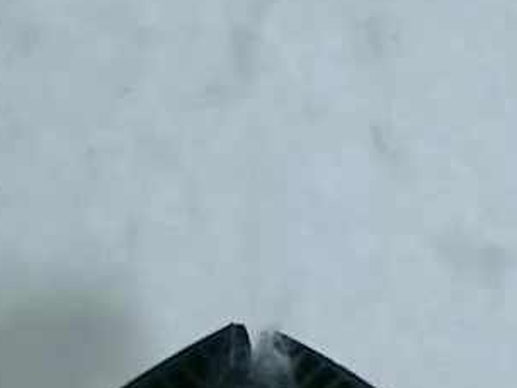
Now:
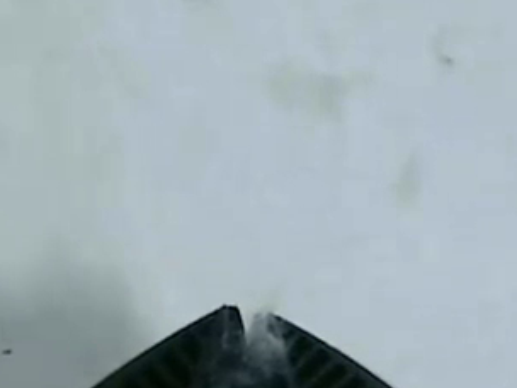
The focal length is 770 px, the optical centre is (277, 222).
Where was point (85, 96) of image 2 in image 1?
[280, 229]
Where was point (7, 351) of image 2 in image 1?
out of view
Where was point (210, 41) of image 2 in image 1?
[390, 196]
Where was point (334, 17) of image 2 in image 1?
[499, 189]
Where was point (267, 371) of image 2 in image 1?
moved
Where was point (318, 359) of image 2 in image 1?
on the gripper
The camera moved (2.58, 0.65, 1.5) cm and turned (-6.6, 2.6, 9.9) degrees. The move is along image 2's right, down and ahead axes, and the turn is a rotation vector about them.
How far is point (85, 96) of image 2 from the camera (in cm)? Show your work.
Same point in image 1: (280, 229)
Lens distortion: small
Without the rotation = (280, 229) rotated by (6.6, -2.6, -9.9) degrees = (239, 143)
Parallax in x = 239 - 85 = 154 px
Pixels from centre = 239 - 277 = -38 px
Depth = (focal length * move right - pixels from centre * move ahead) / parallax = (770 * 2.58 - (-38) * 1.5) / 154 = (1986.6 - (-57)) / 154 = 2043.6 / 154 = 13.3 cm
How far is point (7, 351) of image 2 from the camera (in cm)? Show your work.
Same point in image 1: out of view, so can't triangulate
Depth ~ 12.4 cm
